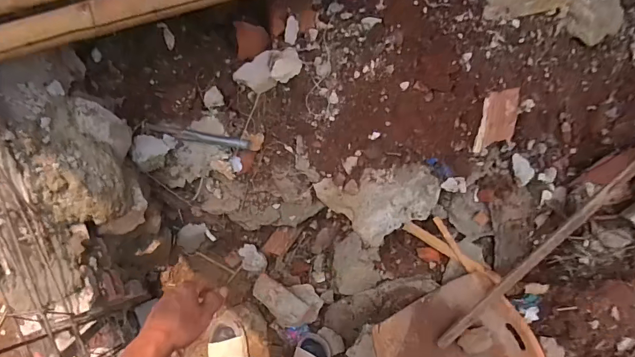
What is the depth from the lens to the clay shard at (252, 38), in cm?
99.1
